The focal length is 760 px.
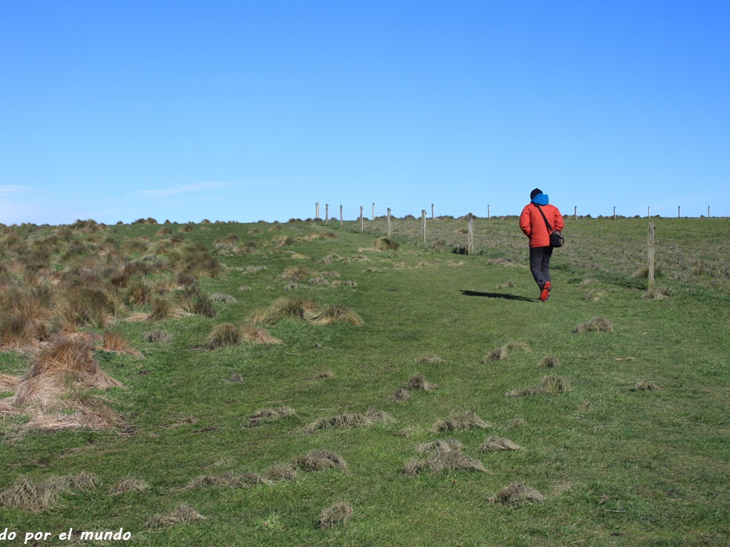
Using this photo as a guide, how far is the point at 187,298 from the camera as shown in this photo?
55.0ft

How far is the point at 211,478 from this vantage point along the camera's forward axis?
617 cm

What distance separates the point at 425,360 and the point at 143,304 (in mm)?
8105

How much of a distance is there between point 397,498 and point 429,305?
36.0 ft

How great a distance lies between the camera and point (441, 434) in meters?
7.38

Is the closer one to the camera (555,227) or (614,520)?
(614,520)

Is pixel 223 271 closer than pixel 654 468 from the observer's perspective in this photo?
No

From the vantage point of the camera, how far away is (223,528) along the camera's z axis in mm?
5162

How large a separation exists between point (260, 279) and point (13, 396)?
530 inches

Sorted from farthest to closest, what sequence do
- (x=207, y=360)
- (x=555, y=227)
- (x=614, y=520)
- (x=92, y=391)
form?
(x=555, y=227), (x=207, y=360), (x=92, y=391), (x=614, y=520)

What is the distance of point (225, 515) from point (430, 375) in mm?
5151

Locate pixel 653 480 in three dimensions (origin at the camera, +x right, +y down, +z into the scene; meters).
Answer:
(2.16, 1.55, 5.72)

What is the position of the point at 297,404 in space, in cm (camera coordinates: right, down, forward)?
(-81, 159, 919)

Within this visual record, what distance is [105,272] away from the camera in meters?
20.9

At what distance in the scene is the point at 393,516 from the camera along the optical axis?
5272 millimetres

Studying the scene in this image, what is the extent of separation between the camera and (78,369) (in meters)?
9.64

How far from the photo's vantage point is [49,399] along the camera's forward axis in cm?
879

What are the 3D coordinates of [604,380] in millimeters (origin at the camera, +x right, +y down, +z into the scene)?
(2909, 1304, 9283)

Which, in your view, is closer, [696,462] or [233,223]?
[696,462]

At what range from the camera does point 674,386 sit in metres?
8.90

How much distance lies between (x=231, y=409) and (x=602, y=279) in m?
13.4

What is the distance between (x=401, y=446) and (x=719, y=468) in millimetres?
2660

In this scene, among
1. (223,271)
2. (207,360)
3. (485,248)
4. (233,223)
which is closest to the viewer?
(207,360)
